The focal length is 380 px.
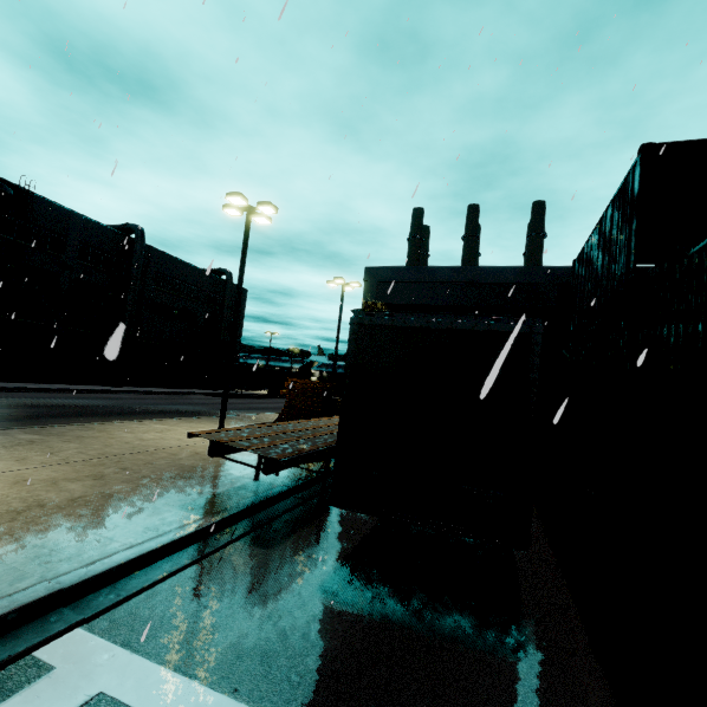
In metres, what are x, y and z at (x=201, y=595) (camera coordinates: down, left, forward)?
(3.21, 2.01, 4.96)

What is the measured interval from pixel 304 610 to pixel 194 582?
1.64 metres

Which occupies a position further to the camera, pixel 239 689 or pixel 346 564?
pixel 346 564

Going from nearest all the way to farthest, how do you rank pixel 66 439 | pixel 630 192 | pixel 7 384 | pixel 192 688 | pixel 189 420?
pixel 192 688
pixel 630 192
pixel 66 439
pixel 189 420
pixel 7 384

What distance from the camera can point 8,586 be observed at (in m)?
4.27

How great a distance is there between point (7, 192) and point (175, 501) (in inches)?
1291

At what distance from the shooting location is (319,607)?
4962mm

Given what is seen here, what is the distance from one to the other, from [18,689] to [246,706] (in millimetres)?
1983

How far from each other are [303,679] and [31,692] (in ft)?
7.78

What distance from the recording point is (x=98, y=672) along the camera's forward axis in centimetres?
354

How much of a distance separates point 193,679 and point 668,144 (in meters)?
10.8

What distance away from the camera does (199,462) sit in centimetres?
1090

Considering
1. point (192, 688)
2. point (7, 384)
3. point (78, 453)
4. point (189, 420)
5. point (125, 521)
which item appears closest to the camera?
point (192, 688)

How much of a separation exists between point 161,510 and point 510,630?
6105 millimetres

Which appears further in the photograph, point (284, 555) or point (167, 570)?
point (284, 555)

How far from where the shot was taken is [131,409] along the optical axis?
23.1 meters

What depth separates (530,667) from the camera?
4216 mm

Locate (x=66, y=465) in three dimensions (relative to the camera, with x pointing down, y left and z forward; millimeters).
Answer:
(2752, 7020, 9280)

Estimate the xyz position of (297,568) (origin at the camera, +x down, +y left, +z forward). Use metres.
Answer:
(3.42, 0.89, 5.94)

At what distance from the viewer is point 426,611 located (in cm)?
510

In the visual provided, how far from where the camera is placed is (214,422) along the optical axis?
19445mm

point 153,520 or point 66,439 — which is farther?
point 66,439

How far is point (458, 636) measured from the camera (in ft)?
15.2
